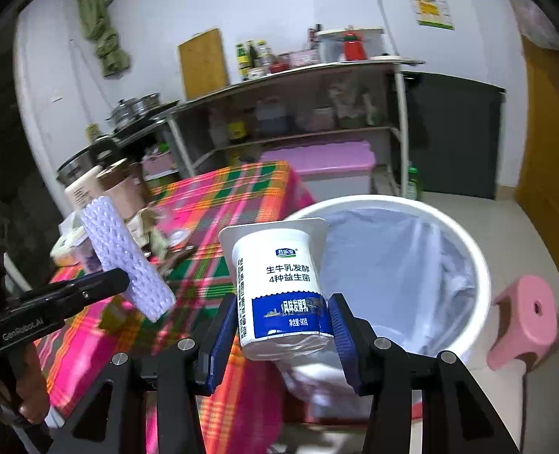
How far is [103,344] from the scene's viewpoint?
0.637 feet

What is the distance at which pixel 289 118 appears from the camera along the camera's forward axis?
45.04 inches

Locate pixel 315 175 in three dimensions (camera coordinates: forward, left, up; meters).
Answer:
(0.901, -0.143, 0.204)

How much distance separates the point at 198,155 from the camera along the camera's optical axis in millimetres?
1169

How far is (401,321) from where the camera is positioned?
0.28m

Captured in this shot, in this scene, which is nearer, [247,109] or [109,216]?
[109,216]

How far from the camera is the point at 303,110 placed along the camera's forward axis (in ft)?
3.90

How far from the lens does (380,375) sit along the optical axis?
2.32 inches

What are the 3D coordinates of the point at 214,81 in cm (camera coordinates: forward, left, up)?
(112.0, 37.4, 85.0)

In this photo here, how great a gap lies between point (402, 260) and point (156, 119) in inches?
46.02

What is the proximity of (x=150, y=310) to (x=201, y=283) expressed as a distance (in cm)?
10.6

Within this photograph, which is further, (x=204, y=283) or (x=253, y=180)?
(x=253, y=180)

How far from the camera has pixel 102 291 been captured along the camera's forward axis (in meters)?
0.12

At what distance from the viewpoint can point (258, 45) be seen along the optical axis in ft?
3.25

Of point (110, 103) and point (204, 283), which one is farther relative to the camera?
point (110, 103)

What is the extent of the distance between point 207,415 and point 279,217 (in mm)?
270

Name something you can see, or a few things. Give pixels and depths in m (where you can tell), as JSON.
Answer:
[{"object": "yogurt cup", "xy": [280, 283], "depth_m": 0.103}, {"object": "bin", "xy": [479, 275], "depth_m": 0.150}, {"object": "pink stool", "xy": [524, 320]}, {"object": "foam sleeve", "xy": [125, 256], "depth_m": 0.143}, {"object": "table", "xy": [223, 200], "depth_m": 0.408}]

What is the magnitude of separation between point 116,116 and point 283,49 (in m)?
1.17
